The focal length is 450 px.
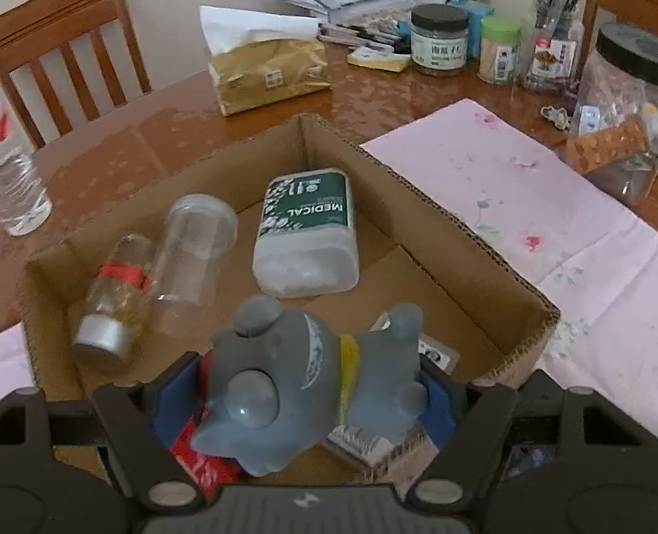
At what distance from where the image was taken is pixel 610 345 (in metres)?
0.268

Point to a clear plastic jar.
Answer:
[190, 265]

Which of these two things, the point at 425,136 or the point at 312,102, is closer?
the point at 425,136

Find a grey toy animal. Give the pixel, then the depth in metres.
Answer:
[293, 380], 0.119 metres

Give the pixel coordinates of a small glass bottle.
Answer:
(114, 302)

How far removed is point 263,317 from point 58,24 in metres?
1.106

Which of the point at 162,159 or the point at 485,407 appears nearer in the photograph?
the point at 485,407

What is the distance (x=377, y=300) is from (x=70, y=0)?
3.467ft

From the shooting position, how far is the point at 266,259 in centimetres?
27.4

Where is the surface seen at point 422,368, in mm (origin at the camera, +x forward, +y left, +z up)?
(130, -28, -30)

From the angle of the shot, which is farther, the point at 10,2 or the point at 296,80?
the point at 10,2

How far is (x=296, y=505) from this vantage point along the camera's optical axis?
5.8 centimetres

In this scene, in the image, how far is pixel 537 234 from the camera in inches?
13.26

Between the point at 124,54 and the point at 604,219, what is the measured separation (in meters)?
1.127

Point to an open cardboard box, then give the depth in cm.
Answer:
[433, 211], 26.1 cm

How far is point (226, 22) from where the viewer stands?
0.421 m

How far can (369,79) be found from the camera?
1.700 ft

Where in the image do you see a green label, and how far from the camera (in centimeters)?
(307, 201), 29.5 centimeters

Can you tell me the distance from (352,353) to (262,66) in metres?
0.416

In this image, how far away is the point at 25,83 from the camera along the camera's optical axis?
863mm

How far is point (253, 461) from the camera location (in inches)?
5.00

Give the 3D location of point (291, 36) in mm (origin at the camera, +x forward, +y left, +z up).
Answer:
(443, 39, 248)
